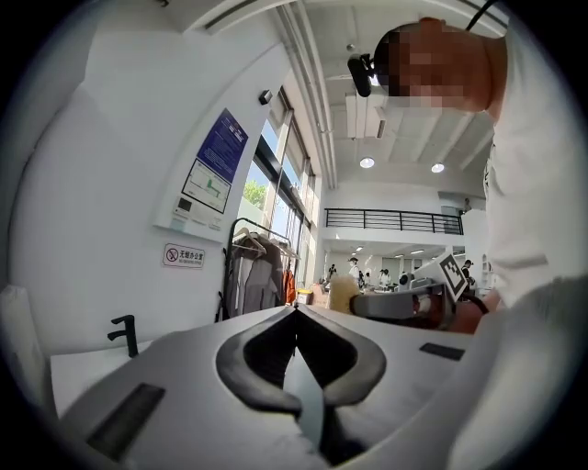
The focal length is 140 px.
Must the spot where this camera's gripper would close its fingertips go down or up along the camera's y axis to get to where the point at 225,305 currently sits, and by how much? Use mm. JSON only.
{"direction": "down", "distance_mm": 404}

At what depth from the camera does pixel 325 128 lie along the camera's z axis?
3.093m

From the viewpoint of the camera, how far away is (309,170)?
3.935 m

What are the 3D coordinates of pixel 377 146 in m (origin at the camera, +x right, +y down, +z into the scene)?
(2.890, -3.195, 3.918)

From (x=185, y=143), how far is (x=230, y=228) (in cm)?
57.4

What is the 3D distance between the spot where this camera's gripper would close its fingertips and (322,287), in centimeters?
355.2

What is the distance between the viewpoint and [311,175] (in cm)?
453.8

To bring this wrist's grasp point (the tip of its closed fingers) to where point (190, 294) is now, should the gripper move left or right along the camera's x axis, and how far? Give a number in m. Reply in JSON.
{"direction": "left", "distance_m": 0.592}

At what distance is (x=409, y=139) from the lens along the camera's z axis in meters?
3.272

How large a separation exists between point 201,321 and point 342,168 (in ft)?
20.352

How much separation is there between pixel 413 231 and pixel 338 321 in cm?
587.0

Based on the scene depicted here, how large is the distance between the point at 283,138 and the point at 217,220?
2308 mm

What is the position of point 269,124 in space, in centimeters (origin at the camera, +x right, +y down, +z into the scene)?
(-43.7, -196.1, 198.5)

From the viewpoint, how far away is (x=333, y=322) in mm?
76

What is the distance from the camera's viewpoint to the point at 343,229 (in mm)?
4846

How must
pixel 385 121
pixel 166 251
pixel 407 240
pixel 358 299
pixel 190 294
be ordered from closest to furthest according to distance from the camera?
pixel 358 299 → pixel 166 251 → pixel 190 294 → pixel 385 121 → pixel 407 240

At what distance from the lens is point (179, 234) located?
0.592m

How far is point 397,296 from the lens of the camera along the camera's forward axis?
13.3 centimetres

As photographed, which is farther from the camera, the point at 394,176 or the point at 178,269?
the point at 394,176

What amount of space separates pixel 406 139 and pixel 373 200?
249.6 cm

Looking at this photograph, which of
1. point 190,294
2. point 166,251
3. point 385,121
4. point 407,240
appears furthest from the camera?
point 407,240

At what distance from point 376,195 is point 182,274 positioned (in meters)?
5.816

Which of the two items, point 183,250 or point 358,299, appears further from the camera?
point 183,250

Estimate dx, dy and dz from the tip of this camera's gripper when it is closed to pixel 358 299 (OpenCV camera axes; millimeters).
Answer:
(68, 21, 37)

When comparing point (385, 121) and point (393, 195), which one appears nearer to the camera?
point (385, 121)

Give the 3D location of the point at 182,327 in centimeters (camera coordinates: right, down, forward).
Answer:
(-61.7, 49.7, 55.0)

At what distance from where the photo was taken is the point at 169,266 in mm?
537
